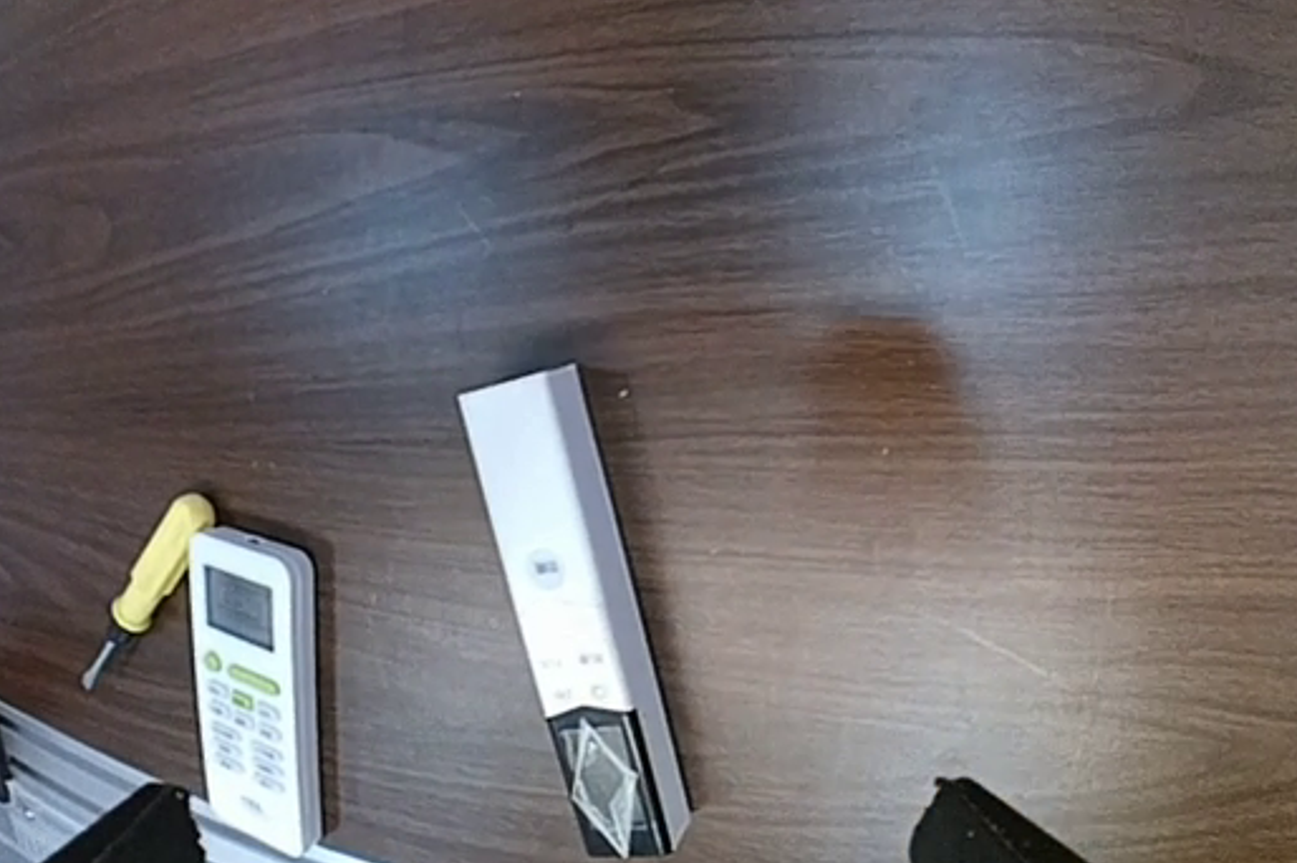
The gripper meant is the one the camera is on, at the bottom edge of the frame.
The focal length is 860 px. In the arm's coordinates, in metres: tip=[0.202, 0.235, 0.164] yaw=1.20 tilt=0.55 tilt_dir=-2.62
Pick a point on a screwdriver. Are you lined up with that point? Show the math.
Screwdriver: pixel (165, 558)
Where the gripper would land: (795, 539)
Gap right in the picture ≈ -0.243 m
Gap up in the picture ≈ -0.029 m
Picture right, in the arm's axes = (cos(yaw), sin(yaw)) = (cos(1.20), sin(1.20)) = (0.362, 0.932)
Picture up, in the arm's axes = (-sin(yaw), cos(yaw)) = (-0.932, 0.362)
Move = gap right · picture right + gap up · picture up = -0.243 · (0.362, 0.932) + (-0.029) · (-0.932, 0.362) = (-0.061, -0.237) m
Target = tip + move = (0.202, 0.235) + (-0.061, -0.237) = (0.141, -0.002) m
Distance to move = √((-0.061)² + (-0.237)²) = 0.245 m
Lined up (within 0.02 m)? 0.245 ≥ 0.02, so no
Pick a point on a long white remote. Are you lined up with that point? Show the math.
Long white remote: pixel (248, 579)
Where the gripper would land: (795, 539)
Gap right in the picture ≈ -0.191 m
Gap up in the picture ≈ -0.029 m
Picture right, in the arm's axes = (cos(yaw), sin(yaw)) = (cos(1.20), sin(1.20)) = (0.362, 0.932)
Picture up, in the arm's axes = (-sin(yaw), cos(yaw)) = (-0.932, 0.362)
Move = gap right · picture right + gap up · picture up = -0.191 · (0.362, 0.932) + (-0.029) · (-0.932, 0.362) = (-0.042, -0.189) m
Target = tip + move = (0.202, 0.235) + (-0.042, -0.189) = (0.160, 0.046) m
Distance to move = √((-0.042)² + (-0.189)²) = 0.194 m
Lined up (within 0.02 m)? 0.194 ≥ 0.02, so no
